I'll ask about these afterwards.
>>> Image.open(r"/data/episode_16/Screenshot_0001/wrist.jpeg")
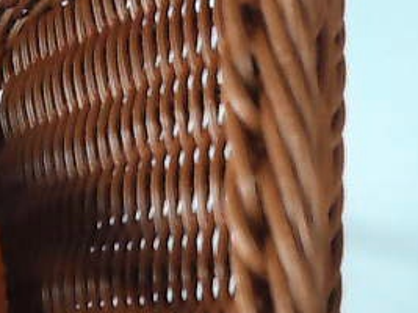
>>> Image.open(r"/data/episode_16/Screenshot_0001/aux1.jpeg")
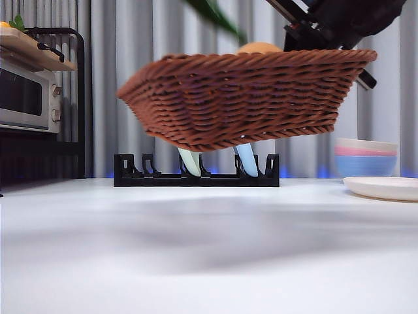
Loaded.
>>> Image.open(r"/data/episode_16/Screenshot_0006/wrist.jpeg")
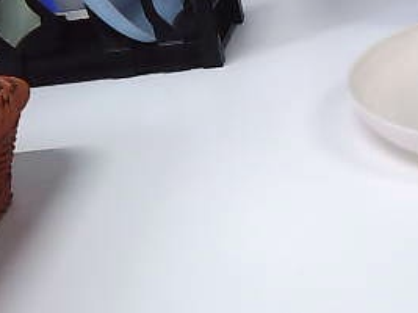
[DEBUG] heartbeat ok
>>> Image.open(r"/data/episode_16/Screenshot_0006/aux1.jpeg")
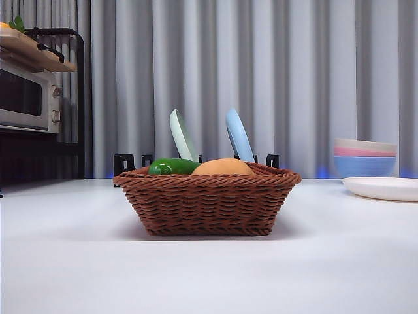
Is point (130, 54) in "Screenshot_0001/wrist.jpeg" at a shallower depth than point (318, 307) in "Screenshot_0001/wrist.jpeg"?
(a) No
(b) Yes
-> a
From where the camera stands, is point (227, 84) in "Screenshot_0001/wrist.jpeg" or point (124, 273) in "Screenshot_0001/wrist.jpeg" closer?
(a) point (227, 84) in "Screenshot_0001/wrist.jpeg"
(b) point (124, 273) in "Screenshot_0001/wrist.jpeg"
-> a
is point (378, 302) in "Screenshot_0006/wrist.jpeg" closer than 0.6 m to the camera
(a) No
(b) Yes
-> b
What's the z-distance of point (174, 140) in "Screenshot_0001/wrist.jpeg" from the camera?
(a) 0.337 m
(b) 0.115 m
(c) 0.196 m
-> c
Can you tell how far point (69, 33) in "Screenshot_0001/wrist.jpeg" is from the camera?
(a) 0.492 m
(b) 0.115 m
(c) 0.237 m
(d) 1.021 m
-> c
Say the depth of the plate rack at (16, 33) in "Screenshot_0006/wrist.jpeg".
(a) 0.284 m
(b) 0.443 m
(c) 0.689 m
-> c
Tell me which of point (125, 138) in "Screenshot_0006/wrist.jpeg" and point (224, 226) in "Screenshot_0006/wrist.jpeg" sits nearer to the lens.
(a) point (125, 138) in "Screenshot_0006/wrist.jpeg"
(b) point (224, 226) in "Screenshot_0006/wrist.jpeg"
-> b
